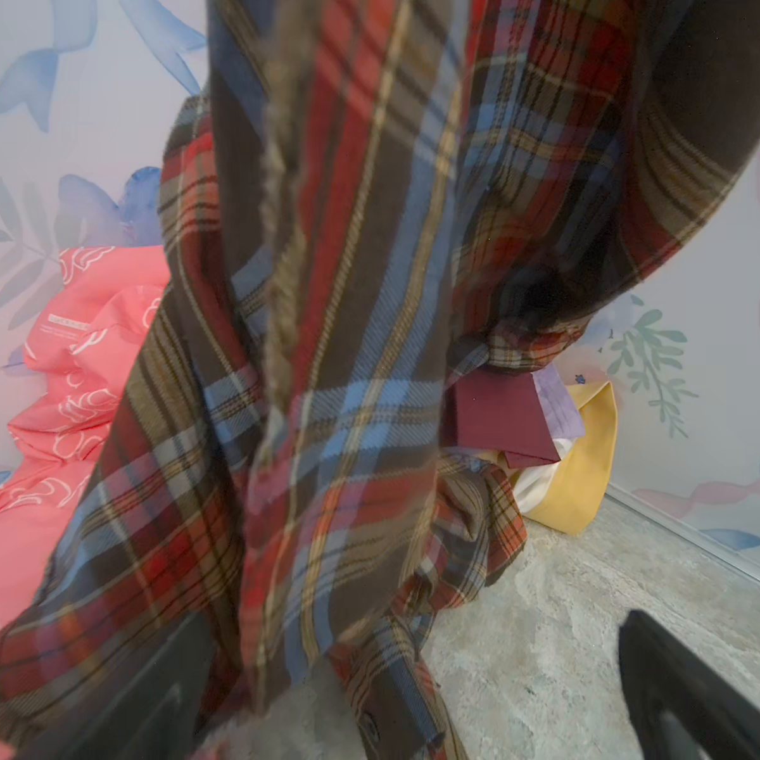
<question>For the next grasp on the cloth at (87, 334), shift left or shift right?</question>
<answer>That's left.</answer>
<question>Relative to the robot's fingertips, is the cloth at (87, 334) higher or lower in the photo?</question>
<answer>In the photo, the cloth at (87, 334) appears higher than the robot's fingertips.</answer>
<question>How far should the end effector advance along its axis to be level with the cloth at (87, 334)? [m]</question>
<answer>Approximately 0.221 meters.</answer>
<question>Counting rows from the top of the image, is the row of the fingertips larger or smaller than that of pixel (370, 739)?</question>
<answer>The row number is smaller for the fingertips.</answer>
